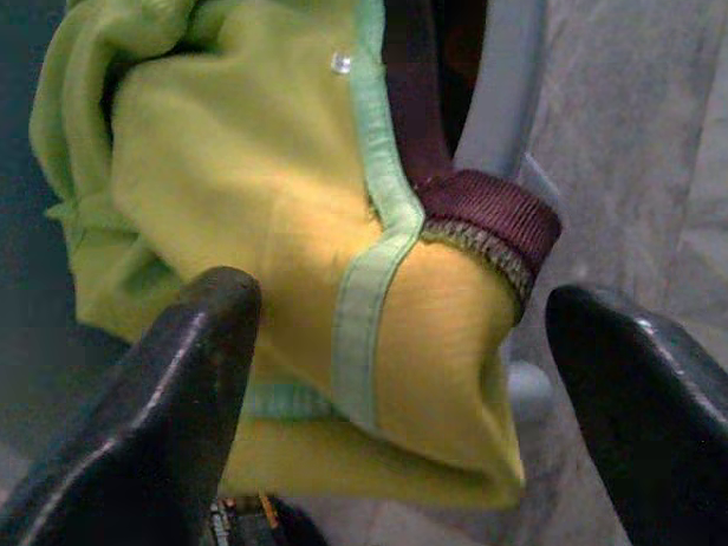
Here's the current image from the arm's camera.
Q1. What is the range offset of the spot at pixel (155,177) behind the spot at pixel (486,344) (inches)?
A1. 1.6 inches.

Q2. What is the distance between the camera and the spot at pixel (530,264) (inches)?
A2. 3.5 inches.

Q3. From where this photo was taken, how far away is the spot at pixel (311,157) (inches)?
A3. 4.3 inches.

Q4. Q: distance between the spot at pixel (155,177) and the spot at pixel (327,528) (inches)?
A4. 31.1 inches.

Q5. Seen from the camera, which is farther off, the spot at pixel (469,455) or the spot at pixel (327,528)?
A5. The spot at pixel (327,528).

Q6. How far does the spot at pixel (374,515) lie from the point of view of this shot (inches)?
A6. 29.3 inches.

